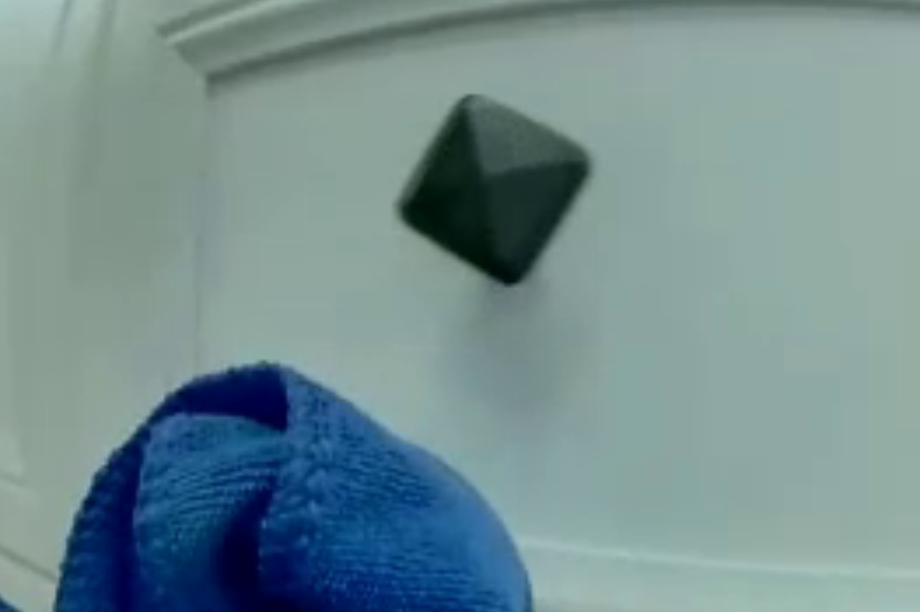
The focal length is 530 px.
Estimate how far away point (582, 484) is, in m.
0.110
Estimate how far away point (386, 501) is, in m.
0.082
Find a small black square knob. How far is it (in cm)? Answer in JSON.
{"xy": [498, 180], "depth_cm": 9.5}
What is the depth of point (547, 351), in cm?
11.2
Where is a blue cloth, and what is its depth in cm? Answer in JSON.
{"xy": [257, 512], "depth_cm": 7.8}
